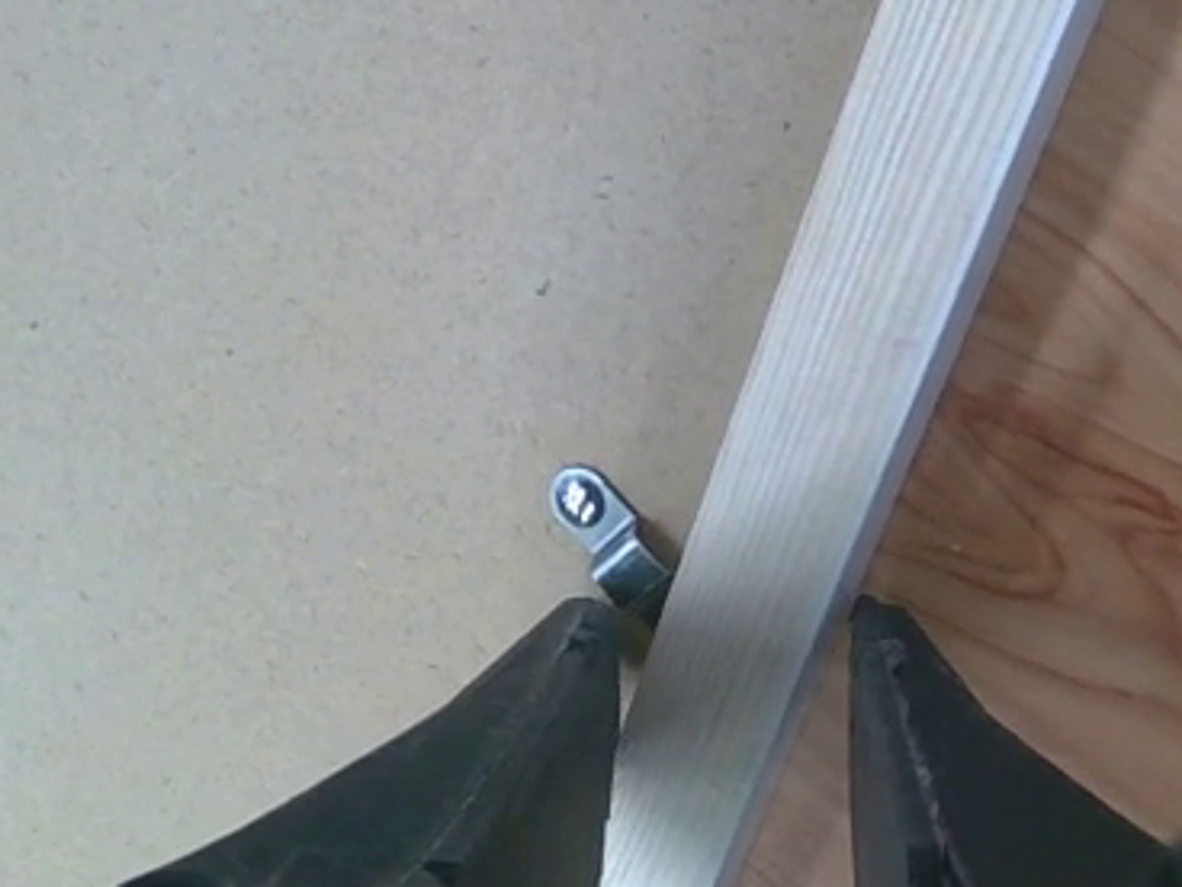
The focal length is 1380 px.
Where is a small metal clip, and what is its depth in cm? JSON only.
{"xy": [592, 509], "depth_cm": 15.1}
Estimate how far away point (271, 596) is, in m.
0.170
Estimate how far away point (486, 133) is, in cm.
14.1
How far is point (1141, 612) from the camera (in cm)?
14.4
